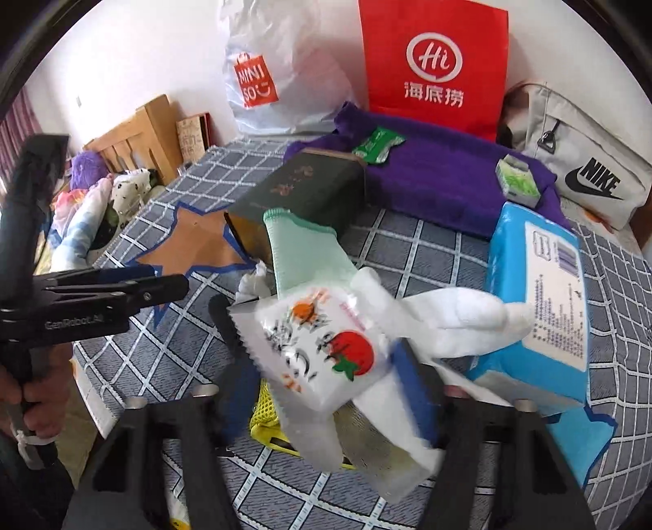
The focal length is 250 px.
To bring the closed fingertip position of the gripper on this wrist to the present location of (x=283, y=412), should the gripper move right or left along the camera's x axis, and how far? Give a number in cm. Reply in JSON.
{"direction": "left", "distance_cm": 2.1}

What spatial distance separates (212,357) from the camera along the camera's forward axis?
0.179 metres

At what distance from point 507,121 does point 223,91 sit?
2.339ft

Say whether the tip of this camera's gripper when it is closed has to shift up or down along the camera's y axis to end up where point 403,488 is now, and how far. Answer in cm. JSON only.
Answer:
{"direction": "down", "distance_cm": 6.8}

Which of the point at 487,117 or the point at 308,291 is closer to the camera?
the point at 308,291

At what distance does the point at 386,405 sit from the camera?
3.86 inches

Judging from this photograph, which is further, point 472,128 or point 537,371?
point 472,128

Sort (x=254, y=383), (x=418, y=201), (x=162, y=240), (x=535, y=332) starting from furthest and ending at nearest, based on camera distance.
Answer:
(x=162, y=240) → (x=418, y=201) → (x=535, y=332) → (x=254, y=383)

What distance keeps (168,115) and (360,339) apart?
955 millimetres

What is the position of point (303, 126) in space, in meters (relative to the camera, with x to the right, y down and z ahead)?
(-0.047, -0.257, 0.372)

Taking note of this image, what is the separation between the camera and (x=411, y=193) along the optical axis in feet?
0.745

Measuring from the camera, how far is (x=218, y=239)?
25.8 cm

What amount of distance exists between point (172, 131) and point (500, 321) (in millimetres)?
995

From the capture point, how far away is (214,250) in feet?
0.817

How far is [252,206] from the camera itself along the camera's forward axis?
189 millimetres

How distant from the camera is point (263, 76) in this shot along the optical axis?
0.289m

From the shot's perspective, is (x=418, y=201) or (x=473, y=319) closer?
(x=473, y=319)

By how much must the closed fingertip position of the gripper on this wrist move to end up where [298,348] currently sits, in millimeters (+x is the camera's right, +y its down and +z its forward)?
(-15, -6, -23)

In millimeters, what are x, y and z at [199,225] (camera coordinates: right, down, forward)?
(-163, -64, 277)

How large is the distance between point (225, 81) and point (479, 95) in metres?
0.451

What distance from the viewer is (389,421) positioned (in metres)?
0.094

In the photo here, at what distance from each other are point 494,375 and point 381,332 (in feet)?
0.230

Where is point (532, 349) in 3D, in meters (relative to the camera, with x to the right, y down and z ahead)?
(0.115, 0.041, 0.105)

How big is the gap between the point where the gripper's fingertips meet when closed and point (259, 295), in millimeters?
87

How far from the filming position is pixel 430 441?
0.204 feet

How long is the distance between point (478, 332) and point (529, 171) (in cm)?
31.4

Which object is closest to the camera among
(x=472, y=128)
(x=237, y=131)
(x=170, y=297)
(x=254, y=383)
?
(x=254, y=383)
